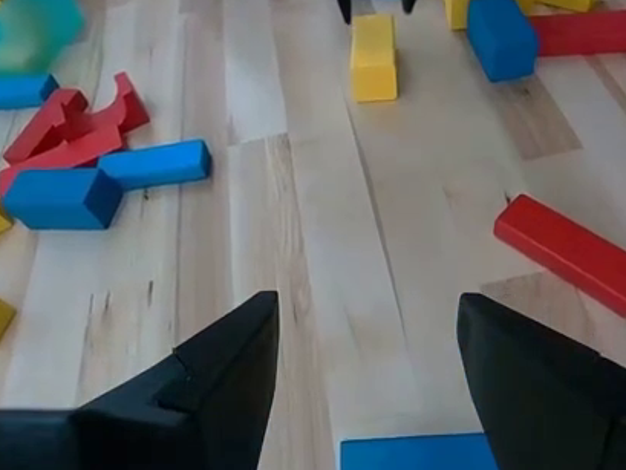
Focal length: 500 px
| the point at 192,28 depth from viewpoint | 45 centimetres |
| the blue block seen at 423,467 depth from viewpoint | 20 centimetres |
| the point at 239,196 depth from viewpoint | 32 centimetres |
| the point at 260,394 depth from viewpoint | 9 centimetres |
